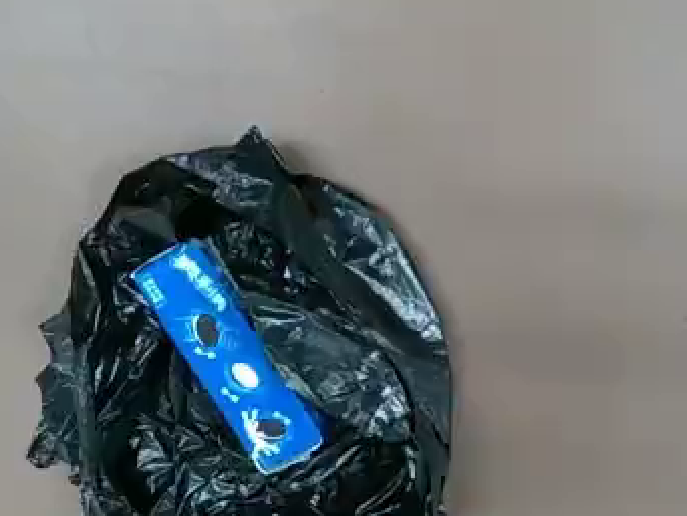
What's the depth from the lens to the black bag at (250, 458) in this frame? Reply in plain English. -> Around 0.566 meters.
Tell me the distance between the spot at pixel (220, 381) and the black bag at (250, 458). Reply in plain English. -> They're about 0.063 meters apart.
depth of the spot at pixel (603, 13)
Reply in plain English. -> About 0.558 meters from the camera.
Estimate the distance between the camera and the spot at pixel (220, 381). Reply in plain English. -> That's 0.554 meters.
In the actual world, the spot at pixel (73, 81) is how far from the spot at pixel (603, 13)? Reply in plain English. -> Estimated: 0.381 meters.
